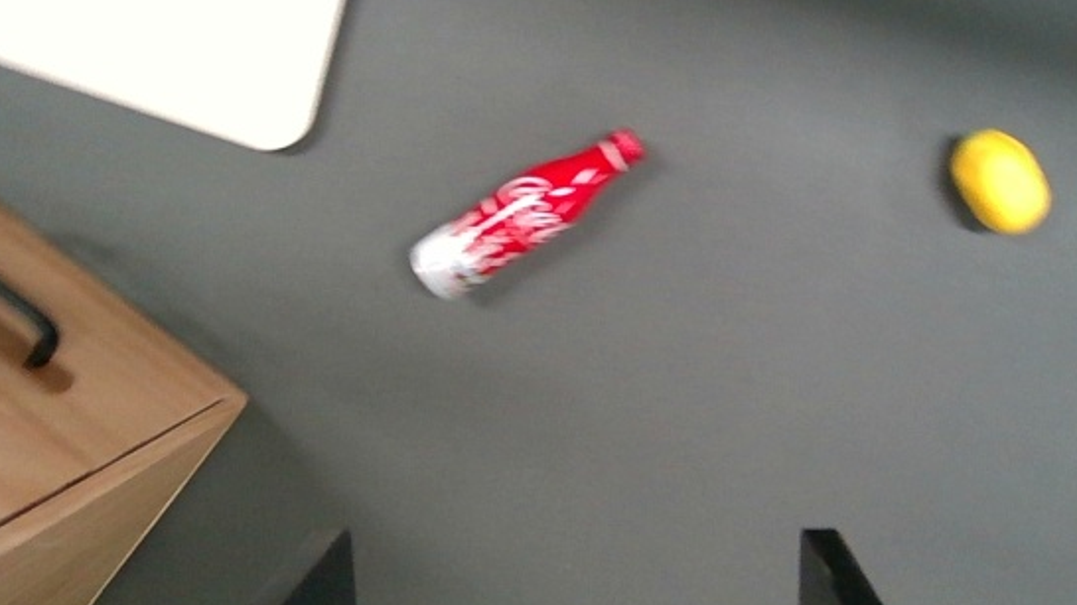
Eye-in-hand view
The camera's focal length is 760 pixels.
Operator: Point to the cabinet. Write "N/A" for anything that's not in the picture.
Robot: (x=75, y=422)
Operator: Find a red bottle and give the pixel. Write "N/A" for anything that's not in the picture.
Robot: (x=523, y=213)
